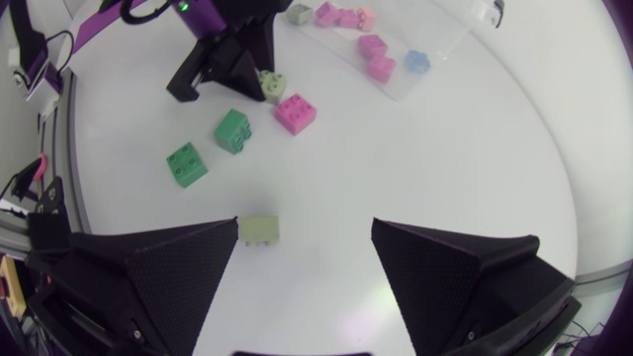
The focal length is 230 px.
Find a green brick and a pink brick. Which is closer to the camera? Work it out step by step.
Green brick: pixel (185, 163), depth ≈ 19.4 cm
Pink brick: pixel (295, 113), depth ≈ 22.1 cm
Comparison: 19.4 < 22.1
Answer: green brick
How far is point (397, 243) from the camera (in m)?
0.08
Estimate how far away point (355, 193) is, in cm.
22.2
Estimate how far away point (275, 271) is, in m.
0.19
